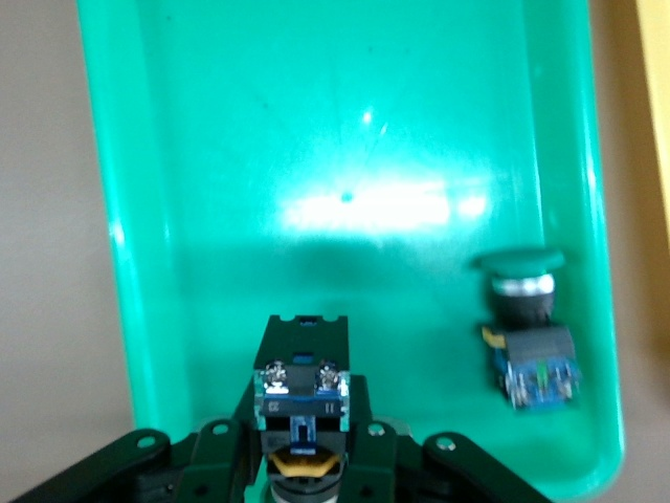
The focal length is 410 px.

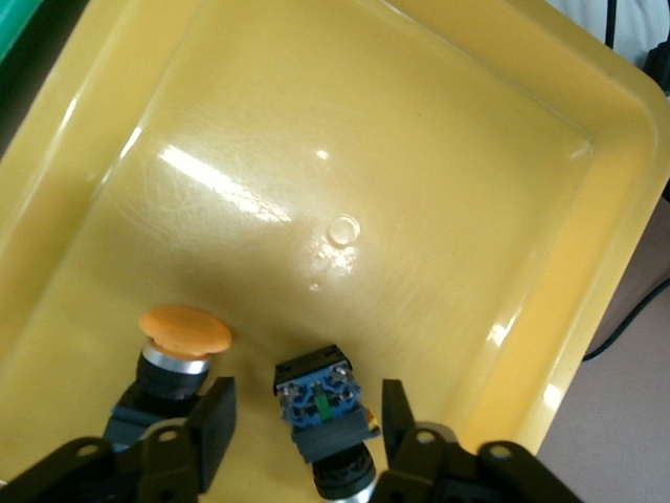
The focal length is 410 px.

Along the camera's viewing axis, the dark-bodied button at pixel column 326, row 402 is 0.182 m out.
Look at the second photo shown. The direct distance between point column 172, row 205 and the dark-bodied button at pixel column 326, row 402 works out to 0.115 m.
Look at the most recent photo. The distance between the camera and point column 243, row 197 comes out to 0.195 m.
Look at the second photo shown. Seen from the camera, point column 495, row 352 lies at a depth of 0.224 m.
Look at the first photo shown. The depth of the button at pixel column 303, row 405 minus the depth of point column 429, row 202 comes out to -0.109 m.
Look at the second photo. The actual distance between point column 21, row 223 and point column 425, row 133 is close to 0.185 m.
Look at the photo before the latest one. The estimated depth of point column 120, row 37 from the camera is 0.221 m.
